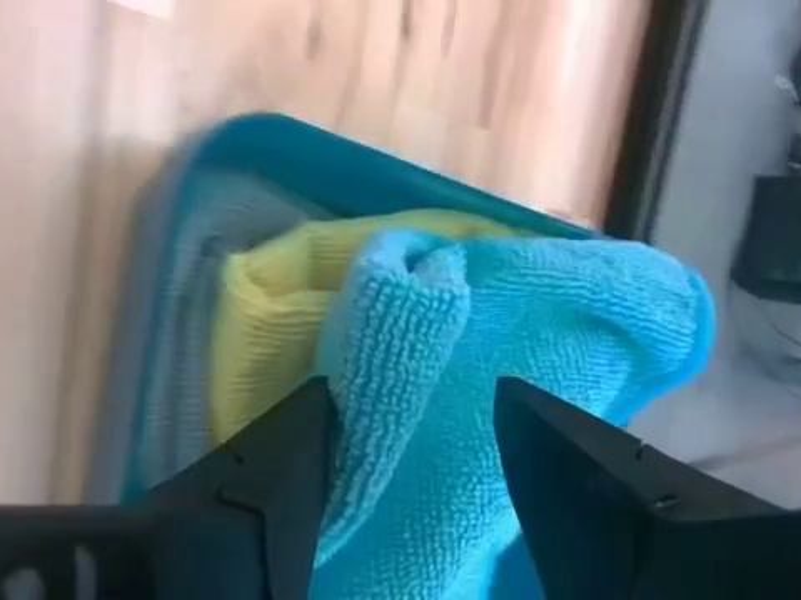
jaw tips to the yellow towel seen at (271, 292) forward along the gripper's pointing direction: 0.3 inches.
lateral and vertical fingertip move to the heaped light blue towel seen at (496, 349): Right: 0.7 inches, up: 0.2 inches.
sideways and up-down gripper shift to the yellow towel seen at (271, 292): Left: 1.1 inches, up: 0.8 inches.
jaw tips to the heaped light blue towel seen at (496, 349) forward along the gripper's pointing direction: 0.4 inches.
